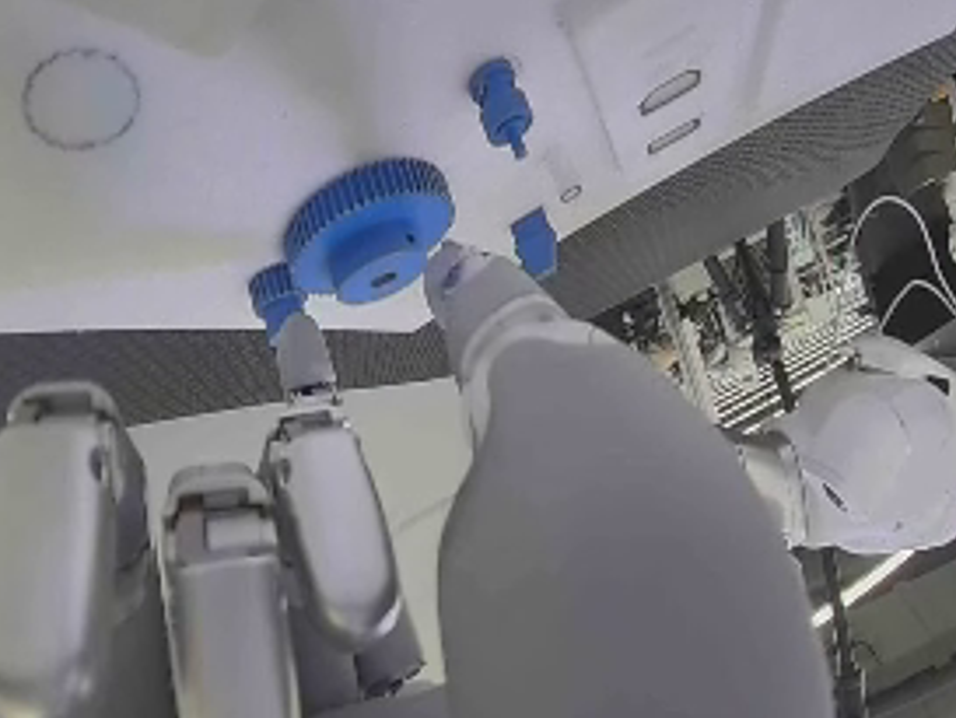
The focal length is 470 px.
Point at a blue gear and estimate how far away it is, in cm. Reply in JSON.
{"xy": [369, 229], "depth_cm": 14.9}
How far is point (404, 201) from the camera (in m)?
0.146
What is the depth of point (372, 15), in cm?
8.8
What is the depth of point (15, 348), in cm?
14.1
